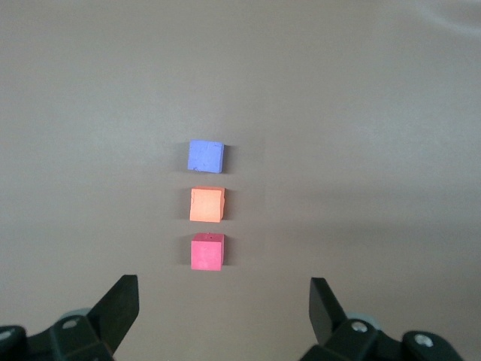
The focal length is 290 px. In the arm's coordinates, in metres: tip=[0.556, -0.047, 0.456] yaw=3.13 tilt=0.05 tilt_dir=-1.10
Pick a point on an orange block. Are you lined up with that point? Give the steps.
Orange block: pixel (207, 199)
Spot straight below the gripper: (243, 203)
Offset right in the picture ≈ -0.067 m
Offset up in the picture ≈ 0.014 m
Picture right, in the arm's axes = (cos(yaw), sin(yaw)) = (cos(3.13), sin(3.13)) = (-1.000, 0.012)
Picture up, in the arm's axes = (-sin(yaw), cos(yaw)) = (-0.012, -1.000)
Move = offset right × picture right + offset up × picture up = -0.067 × (-1.000, 0.012) + 0.014 × (-0.012, -1.000) = (0.067, -0.015) m
Target = tip + move = (0.556, -0.047) + (0.067, -0.015) = (0.623, -0.062) m
Distance to move = √(0.067² + (-0.015)²) = 0.069 m
Lined up (within 0.02 m)? 0.069 ≥ 0.02, so no
